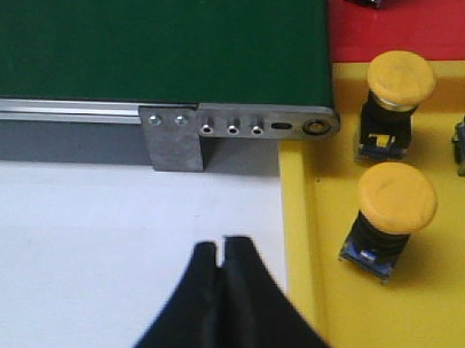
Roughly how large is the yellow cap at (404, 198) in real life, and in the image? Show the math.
Real size ≈ 3.6 cm
Endpoints: (359, 198), (436, 198)
Size in pixels = 436 - 359 = 77 px
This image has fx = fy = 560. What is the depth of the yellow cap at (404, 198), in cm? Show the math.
Distance = focal length · real size / size in pixels = 560 · 3.6 / 77 = 26.2 cm
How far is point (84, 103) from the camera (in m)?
0.323
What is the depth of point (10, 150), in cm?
38.8
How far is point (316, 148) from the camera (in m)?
0.378
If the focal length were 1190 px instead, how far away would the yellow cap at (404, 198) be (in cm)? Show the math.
Distance = focal length · real size / size in pixels = 1190 · 3.6 / 77 = 55.6 cm
